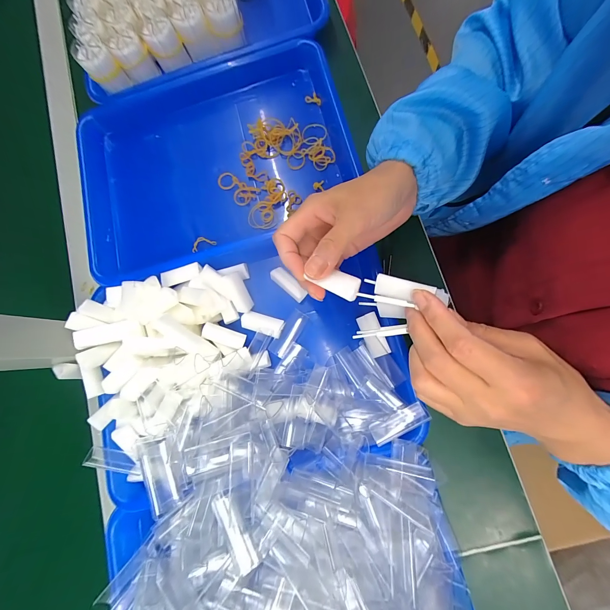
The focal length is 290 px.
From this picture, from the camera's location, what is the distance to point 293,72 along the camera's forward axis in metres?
0.377

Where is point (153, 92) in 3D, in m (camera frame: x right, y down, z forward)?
(-0.196, -0.273, 0.370)

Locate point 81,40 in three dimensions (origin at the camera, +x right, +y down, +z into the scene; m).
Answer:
(-0.267, -0.315, 0.344)

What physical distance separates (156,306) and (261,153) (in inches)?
8.86

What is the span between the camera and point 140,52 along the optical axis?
350 millimetres

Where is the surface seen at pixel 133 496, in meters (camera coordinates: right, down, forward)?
(-0.174, 0.195, 0.293)

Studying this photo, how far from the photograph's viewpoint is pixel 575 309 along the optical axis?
20.5cm

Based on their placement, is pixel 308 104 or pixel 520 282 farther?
pixel 308 104

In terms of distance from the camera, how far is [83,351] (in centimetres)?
30.1

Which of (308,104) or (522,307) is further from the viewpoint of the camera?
(308,104)

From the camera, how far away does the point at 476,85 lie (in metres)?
0.232

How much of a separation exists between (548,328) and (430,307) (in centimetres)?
10.4

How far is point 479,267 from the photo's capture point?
0.328m

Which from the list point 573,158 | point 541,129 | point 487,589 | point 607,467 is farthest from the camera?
point 487,589

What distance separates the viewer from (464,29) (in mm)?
276

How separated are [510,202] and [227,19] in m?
0.379

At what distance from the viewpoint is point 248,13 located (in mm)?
416

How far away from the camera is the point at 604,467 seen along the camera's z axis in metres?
0.204

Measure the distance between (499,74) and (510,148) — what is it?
64mm

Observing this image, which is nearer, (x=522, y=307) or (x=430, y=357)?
(x=430, y=357)

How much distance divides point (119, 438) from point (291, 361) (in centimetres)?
19.4

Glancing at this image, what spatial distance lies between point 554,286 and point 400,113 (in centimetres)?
18.8

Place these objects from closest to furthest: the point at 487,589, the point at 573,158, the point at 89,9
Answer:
1. the point at 573,158
2. the point at 487,589
3. the point at 89,9
